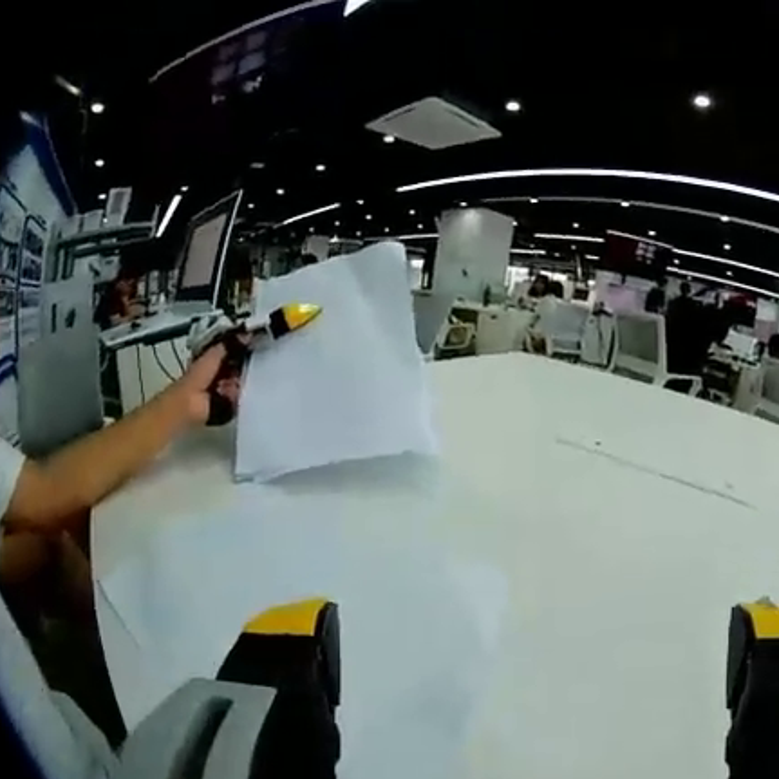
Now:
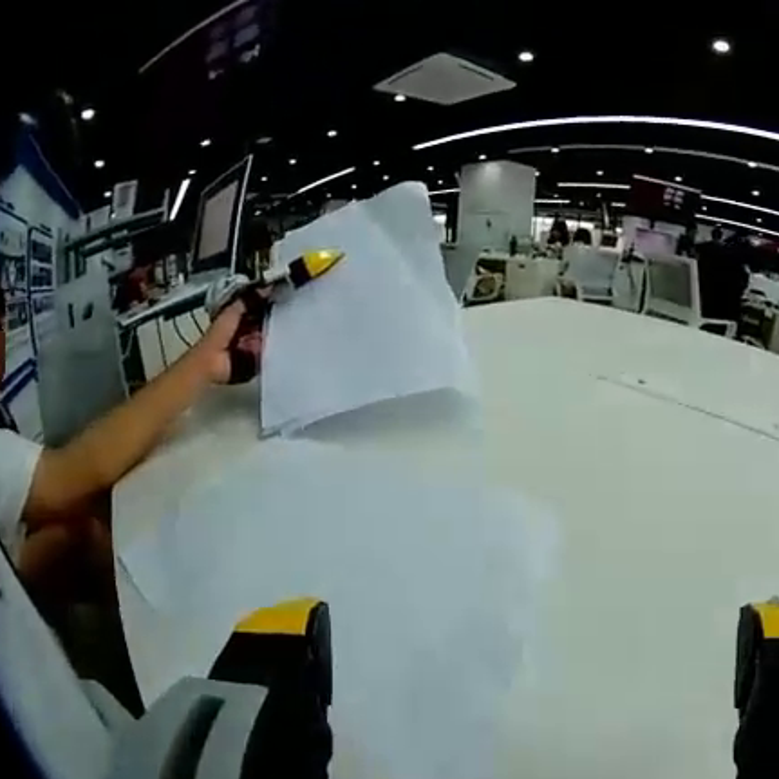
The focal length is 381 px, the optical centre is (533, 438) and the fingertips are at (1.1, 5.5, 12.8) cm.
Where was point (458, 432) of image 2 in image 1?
[421, 491]
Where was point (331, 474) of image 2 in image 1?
[300, 525]
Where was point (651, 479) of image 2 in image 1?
[602, 542]
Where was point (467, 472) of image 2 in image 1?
[427, 532]
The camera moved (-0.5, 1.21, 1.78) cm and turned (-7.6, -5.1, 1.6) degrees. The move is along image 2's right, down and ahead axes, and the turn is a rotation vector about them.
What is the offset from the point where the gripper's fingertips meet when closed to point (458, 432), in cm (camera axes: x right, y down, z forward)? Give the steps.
Match in image 1: (421, 491)
Lens distortion: too large to triangulate
Estimated depth ~ 34.5 cm
Right of the camera = (x - centre x) * depth / focal length = (458 - 533) * 34.5 / 381 = -6.8 cm
Down from the camera = (y - centre y) * depth / focal length = (432 - 438) * 34.5 / 381 = -0.5 cm
Offset = (right, down, depth) - fingertips = (-6.8, -0.5, 34.5) - (1.1, 5.5, 12.8) = (-7.9, -6.0, 21.7) cm
Is that point where the fingertips would close? no
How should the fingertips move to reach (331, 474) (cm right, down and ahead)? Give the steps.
Match in image 1: (300, 525)
Lens distortion: too large to triangulate
Estimated depth ~ 27.1 cm
Right of the camera ~ -16.0 cm
Down from the camera ~ 2.8 cm
Offset = (right, down, depth) - fingertips = (-16.0, 2.8, 27.1) - (1.1, 5.5, 12.8) = (-17.1, -2.7, 14.3) cm
Is that point where the fingertips would close? no
